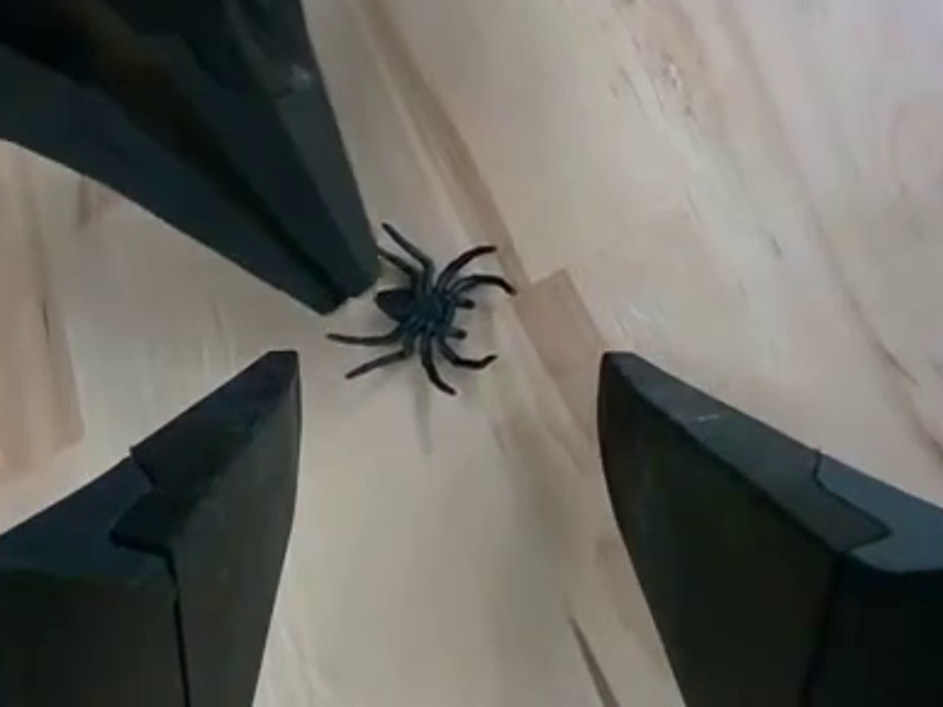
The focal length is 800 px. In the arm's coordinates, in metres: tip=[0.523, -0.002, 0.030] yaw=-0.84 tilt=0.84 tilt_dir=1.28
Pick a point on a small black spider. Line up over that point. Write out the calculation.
Small black spider: pixel (422, 305)
Going straight down, the gripper lands at: (529, 416)
Gap right in the image ≈ -0.018 m
Gap up in the image ≈ 0.020 m
Image right, in the arm's axes = (cos(yaw), sin(yaw)) = (cos(-0.84), sin(-0.84)) = (0.667, -0.745)
Image up, in the arm's axes = (-sin(yaw), cos(yaw)) = (0.745, 0.667)
Move = gap right * image right + gap up * image up = -0.018 * (0.667, -0.745) + 0.020 * (0.745, 0.667) = (0.003, 0.027) m
Target = tip + move = (0.523, -0.002) + (0.003, 0.027) = (0.526, 0.025) m
Distance to move = sqrt(0.003^2 + 0.027^2) = 0.027 m
Lined up already (within 0.02 m)? 0.027 >= 0.02, so no
